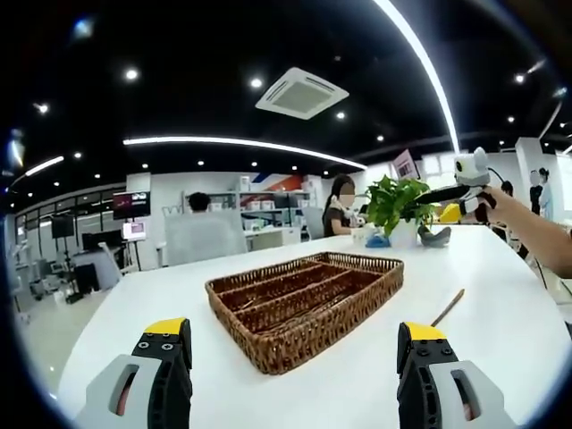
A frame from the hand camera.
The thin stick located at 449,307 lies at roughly 0.21 m from the camera.
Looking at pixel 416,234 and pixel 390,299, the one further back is pixel 416,234.
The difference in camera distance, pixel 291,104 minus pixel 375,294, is 1.99 m.
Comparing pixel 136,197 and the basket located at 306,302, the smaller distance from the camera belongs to the basket located at 306,302.
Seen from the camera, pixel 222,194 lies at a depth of 4.64 m.
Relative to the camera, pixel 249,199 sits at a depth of 4.89 m.
